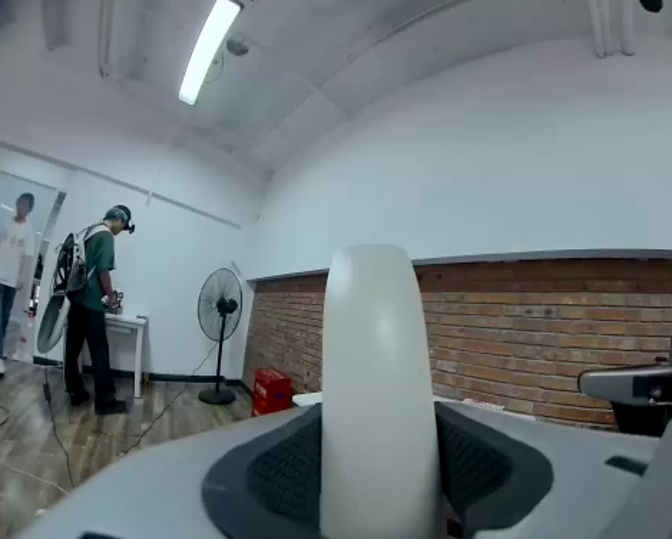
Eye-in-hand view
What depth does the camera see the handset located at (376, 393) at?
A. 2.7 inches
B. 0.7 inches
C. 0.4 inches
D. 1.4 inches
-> A.
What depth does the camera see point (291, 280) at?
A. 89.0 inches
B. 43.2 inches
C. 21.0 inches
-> A.
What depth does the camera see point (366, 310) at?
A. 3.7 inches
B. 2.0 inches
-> A.
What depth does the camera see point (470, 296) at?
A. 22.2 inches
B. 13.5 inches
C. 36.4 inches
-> C.
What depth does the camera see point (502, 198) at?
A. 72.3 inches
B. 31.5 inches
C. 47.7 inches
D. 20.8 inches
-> B.
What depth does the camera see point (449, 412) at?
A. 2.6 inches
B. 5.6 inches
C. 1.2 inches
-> A.
